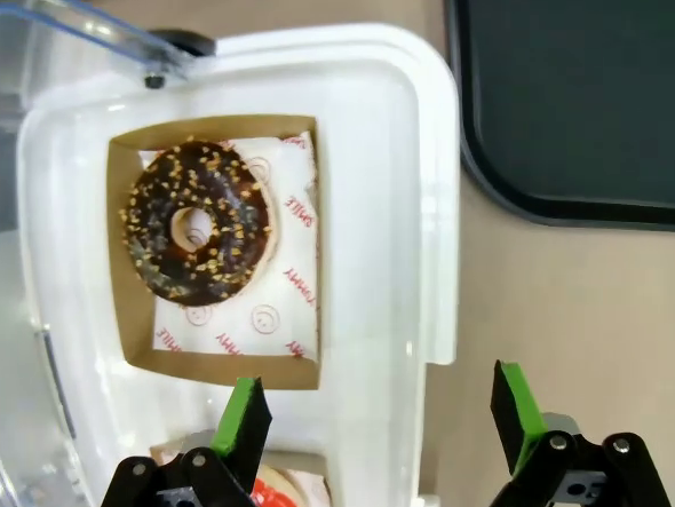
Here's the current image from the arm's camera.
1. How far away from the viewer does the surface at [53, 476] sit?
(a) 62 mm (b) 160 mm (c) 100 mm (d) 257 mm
(d) 257 mm
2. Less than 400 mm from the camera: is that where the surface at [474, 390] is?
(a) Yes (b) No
(a) Yes
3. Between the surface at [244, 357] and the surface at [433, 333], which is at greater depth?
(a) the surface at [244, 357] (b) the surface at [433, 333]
(a) the surface at [244, 357]
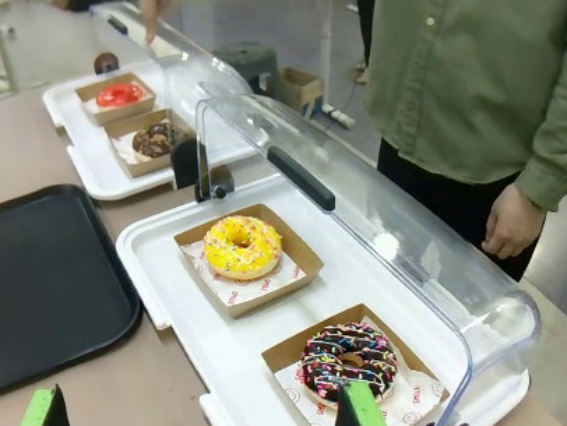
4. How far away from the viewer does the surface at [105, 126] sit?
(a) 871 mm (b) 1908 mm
(a) 871 mm
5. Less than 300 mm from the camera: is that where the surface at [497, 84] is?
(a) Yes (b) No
(b) No
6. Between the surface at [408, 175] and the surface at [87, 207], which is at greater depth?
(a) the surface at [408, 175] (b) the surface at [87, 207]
(a) the surface at [408, 175]
